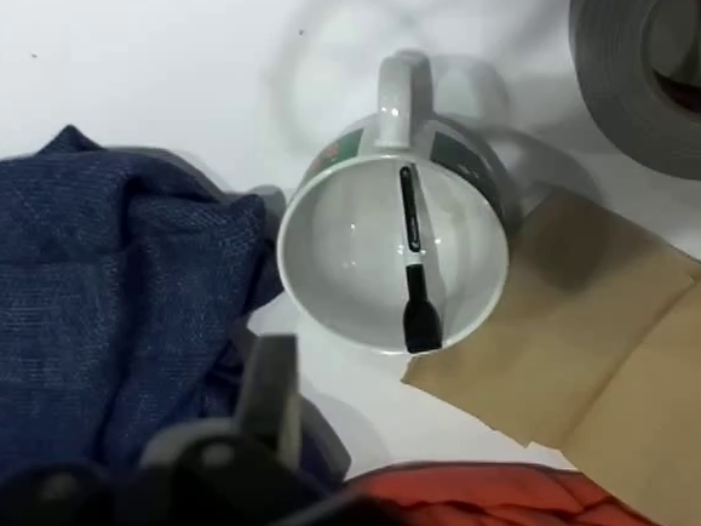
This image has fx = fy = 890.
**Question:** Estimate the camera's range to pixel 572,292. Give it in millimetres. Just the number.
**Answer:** 551

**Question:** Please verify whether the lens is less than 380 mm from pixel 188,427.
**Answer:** No

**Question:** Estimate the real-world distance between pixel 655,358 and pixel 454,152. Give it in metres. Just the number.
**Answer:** 0.219

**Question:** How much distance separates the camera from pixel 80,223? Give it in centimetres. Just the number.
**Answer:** 50.6

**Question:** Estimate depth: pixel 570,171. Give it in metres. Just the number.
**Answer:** 0.514

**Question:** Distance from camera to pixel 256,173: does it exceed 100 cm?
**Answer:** No

